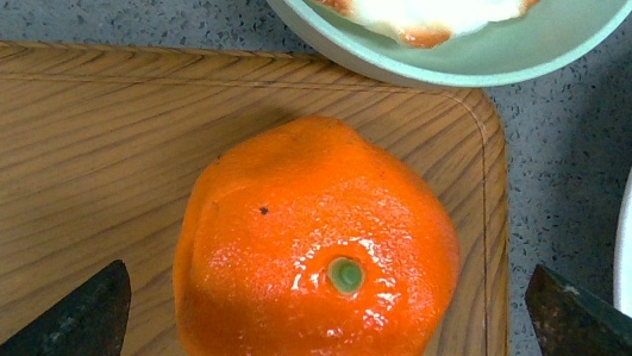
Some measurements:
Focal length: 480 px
Question: What would it take, sideways and vertically, for the arm to point at the orange at pixel column 317, row 264? No need to be exact. Answer in a sentence.
Answer: Slide 3 mm left and 5 mm up.

